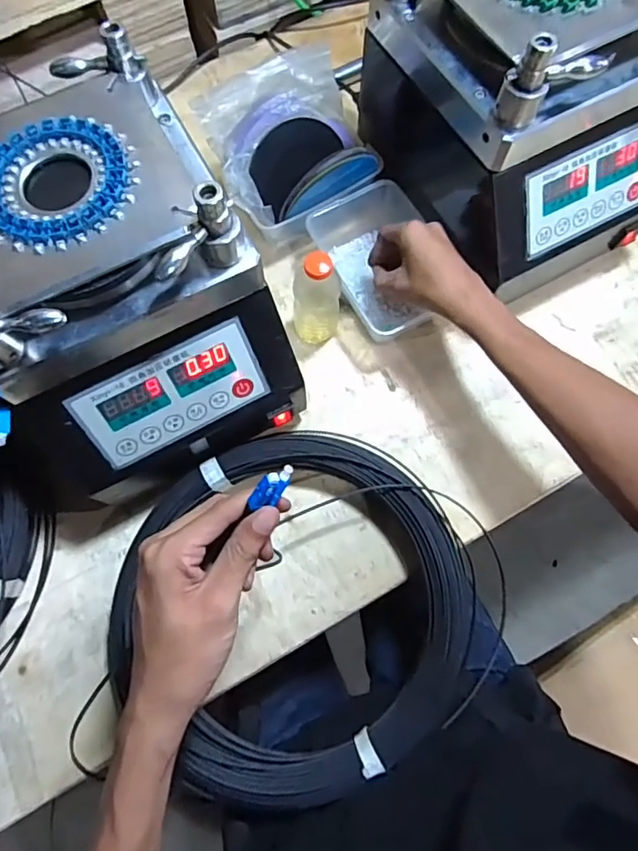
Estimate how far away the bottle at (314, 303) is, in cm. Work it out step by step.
Opposite edges: (317, 249), (317, 347)
Real size ≈ 10.4 cm
Size in the image = 347 − 249 = 98 px
Focal length ≈ 530 px
Depth = focal length × real size / size in the image = 530 × 10.4 / 98 = 56.2 cm
